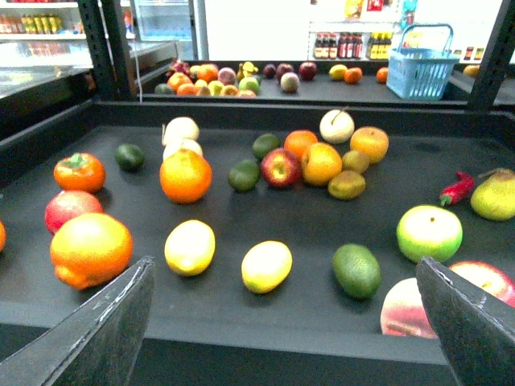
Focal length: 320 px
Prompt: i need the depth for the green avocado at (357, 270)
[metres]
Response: Estimated at 0.404 m.

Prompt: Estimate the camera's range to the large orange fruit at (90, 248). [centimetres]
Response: Around 39.6 cm.

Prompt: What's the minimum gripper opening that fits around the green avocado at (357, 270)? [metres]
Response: Around 0.073 m, I'd say.

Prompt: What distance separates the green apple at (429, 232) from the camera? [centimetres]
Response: 44.4 cm from the camera.

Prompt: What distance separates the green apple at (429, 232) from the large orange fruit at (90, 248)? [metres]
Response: ~0.450 m

